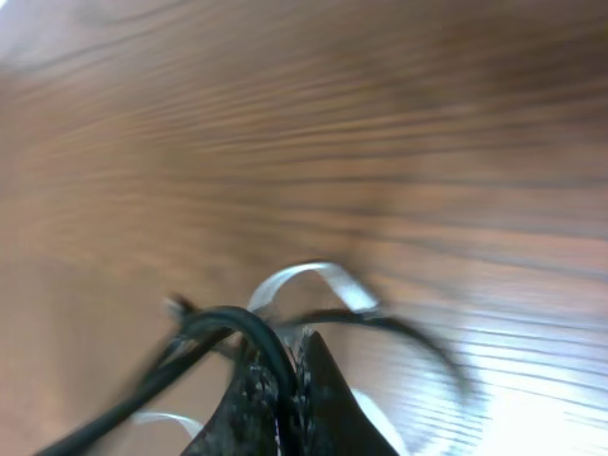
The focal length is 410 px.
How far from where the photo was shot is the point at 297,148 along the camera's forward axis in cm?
23.7

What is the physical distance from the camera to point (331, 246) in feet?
0.743

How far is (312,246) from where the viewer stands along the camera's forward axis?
0.768 ft

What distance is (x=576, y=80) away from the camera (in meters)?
0.158

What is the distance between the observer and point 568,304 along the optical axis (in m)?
0.164

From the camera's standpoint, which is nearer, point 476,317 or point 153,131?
point 476,317

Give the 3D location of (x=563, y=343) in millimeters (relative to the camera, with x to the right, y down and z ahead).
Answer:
(100, 45, 166)

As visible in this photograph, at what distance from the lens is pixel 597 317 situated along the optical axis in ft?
0.522

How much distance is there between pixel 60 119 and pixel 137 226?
184mm

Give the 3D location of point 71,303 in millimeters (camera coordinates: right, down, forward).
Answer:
(-252, 82, 428)

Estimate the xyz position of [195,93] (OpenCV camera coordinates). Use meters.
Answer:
(-0.077, -0.096, 0.287)

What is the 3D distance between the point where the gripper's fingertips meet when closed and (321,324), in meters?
0.141

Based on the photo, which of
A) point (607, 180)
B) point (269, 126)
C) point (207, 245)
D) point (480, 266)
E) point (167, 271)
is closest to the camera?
point (607, 180)

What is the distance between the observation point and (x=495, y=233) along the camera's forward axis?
0.178m

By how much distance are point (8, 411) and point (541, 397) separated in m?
0.705

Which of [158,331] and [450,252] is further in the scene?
[158,331]

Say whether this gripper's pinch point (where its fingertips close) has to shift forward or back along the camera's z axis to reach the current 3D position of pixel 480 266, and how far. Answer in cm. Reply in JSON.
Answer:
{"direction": "forward", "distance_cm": 8.7}

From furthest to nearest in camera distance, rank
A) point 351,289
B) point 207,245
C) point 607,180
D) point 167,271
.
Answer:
1. point 167,271
2. point 207,245
3. point 351,289
4. point 607,180

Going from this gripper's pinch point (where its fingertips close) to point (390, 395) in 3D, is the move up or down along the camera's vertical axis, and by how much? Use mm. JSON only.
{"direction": "down", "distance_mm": 50}

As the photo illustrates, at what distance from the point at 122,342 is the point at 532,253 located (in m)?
0.339

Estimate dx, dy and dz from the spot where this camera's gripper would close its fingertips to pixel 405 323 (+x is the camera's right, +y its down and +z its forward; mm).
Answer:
(56, 12, 109)

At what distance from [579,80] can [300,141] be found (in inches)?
5.10

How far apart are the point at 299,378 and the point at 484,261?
0.130 meters

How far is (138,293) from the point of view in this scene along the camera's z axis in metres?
0.346

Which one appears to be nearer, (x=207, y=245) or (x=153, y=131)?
(x=207, y=245)

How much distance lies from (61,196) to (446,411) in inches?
16.61

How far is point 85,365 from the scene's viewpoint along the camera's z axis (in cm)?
41.7
